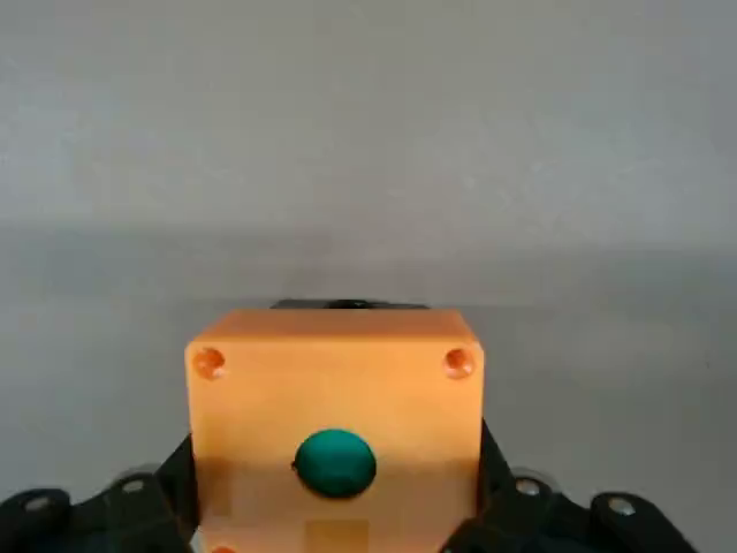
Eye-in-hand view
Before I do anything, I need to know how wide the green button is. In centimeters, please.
about 2.2 cm
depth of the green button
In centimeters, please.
about 11.8 cm
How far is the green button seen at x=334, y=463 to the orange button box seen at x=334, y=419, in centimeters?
about 1.3 cm
